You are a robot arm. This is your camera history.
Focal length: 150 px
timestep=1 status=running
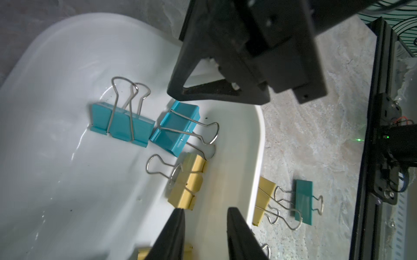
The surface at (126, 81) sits 14.8 cm from the camera.
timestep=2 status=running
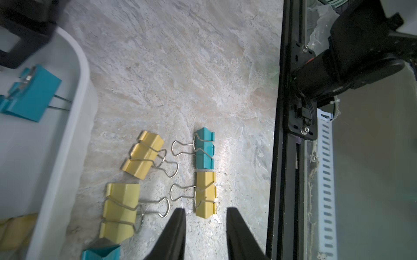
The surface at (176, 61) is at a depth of 22.8 cm.
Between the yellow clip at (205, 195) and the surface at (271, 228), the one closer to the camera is the yellow clip at (205, 195).
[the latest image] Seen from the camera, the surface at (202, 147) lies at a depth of 19.3 cm.
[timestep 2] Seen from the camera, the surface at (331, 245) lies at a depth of 23.5 cm.
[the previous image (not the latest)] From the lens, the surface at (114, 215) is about 13.5 cm away.
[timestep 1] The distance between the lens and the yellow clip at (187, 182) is 14.4 cm.
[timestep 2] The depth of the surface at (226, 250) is 18.9 cm.
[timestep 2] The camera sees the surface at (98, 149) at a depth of 17.1 cm.
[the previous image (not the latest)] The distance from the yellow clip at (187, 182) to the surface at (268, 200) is 9.6 cm.
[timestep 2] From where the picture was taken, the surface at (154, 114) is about 20.0 cm away.
